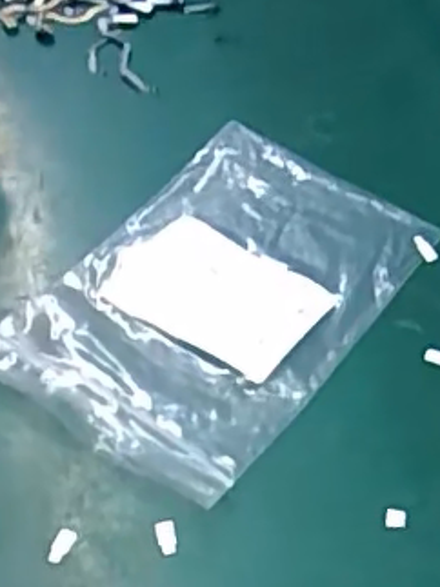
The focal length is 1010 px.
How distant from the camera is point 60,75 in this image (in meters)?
0.45

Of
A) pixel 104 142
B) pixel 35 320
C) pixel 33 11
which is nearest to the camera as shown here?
pixel 35 320

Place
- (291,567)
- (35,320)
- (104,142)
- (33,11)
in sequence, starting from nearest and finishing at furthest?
(291,567), (35,320), (104,142), (33,11)

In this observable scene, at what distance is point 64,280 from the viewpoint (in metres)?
0.36

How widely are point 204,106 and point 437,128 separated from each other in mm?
101

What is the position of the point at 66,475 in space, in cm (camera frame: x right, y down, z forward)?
(-4.7, 5.6, 31.1)

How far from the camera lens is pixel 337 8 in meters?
0.51

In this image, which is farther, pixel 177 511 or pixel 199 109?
pixel 199 109

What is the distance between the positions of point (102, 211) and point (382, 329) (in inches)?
4.53

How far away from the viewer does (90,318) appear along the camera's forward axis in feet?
1.15

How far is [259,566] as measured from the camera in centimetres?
29.2

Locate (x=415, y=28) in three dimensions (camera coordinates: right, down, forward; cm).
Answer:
(9.5, -12.8, 49.8)

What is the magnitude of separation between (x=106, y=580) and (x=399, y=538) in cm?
8.9

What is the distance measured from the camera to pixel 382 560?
0.972ft

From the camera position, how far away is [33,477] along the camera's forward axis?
310 millimetres

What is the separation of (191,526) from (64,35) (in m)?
0.26

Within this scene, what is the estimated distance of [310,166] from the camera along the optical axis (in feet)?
1.33

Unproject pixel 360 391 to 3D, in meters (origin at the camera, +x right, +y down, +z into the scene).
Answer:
(0.047, 0.033, 0.337)

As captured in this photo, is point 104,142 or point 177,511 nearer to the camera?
point 177,511

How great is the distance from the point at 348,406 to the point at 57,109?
0.612ft

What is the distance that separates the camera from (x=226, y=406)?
32.8 cm

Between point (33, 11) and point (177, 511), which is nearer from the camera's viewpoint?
point (177, 511)

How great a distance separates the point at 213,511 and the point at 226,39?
0.25m
